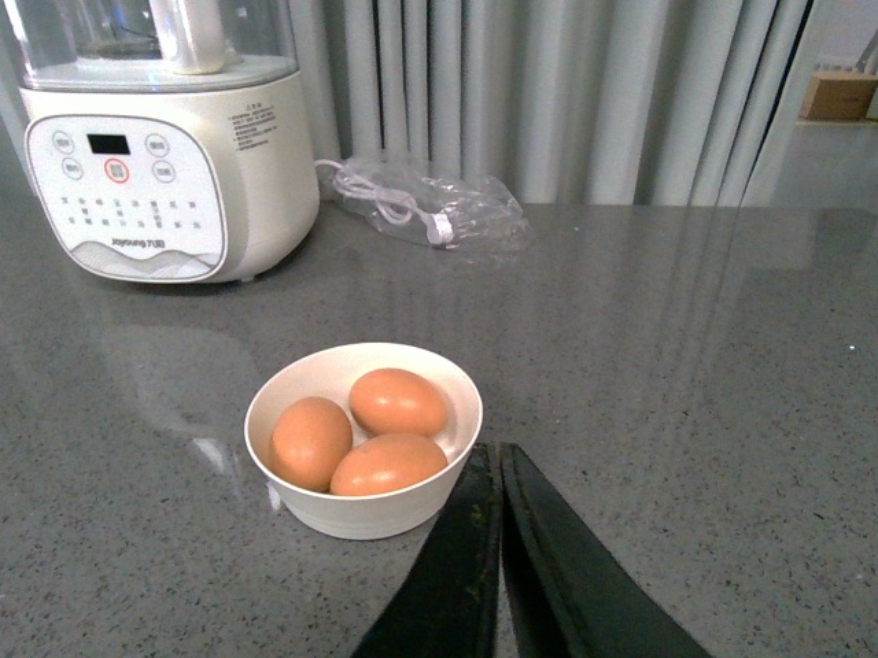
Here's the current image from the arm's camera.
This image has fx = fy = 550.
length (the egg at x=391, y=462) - 5.2 cm.
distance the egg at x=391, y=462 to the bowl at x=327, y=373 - 8.7 cm.
